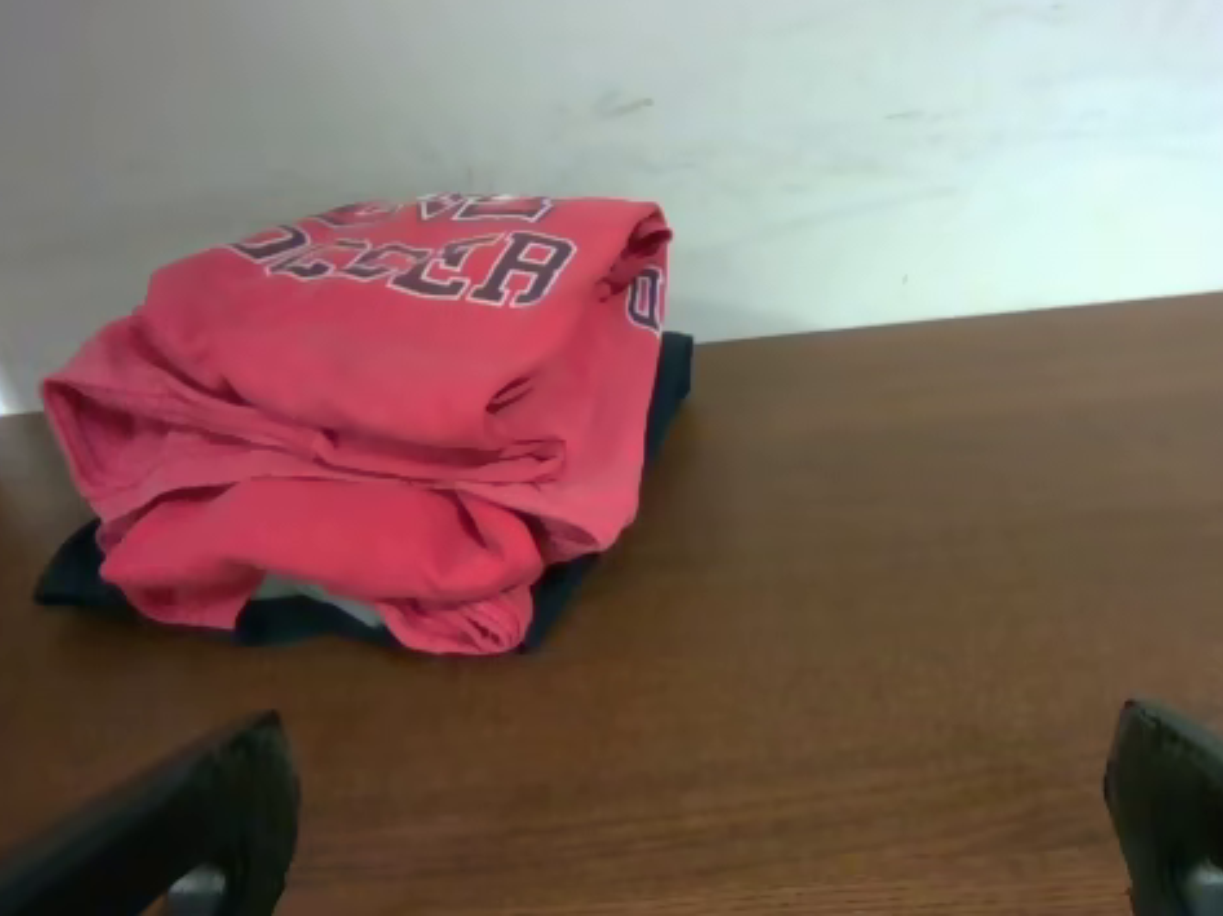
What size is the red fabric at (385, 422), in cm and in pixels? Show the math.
Physical span ≈ 23.9 cm
Opposite edges: (49, 415), (641, 428)
Apparent span = √((641 − 49)² + (428 − 415)²) = 592 px
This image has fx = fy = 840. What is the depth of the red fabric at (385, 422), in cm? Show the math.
Distance = focal length × physical span ÷ apparent span = 840 × 23.9 ÷ 592 = 33.9 cm
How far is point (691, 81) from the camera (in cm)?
53.5
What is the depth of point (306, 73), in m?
0.529
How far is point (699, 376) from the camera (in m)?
0.580
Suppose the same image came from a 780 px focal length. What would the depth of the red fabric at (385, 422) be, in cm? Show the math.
Distance = focal length × physical span ÷ apparent span = 780 × 23.9 ÷ 592 = 31.5 cm
